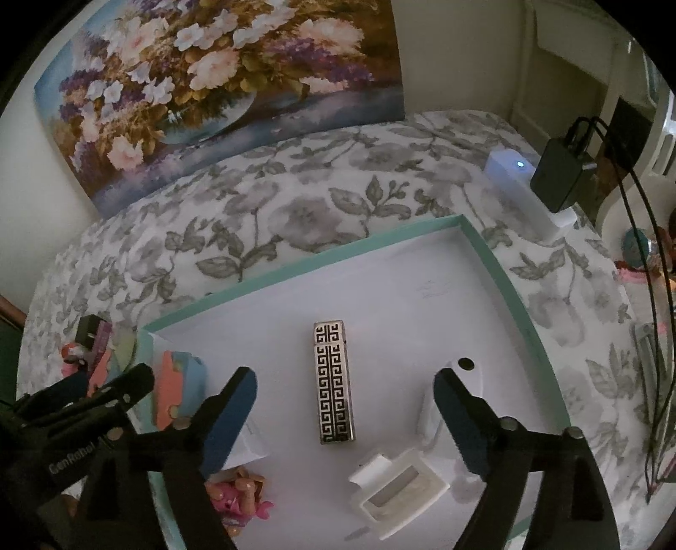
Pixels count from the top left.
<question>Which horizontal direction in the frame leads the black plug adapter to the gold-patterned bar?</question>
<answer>left</answer>
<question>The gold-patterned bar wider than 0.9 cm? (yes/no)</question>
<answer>Yes</answer>
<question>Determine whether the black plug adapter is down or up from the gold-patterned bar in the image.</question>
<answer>up</answer>
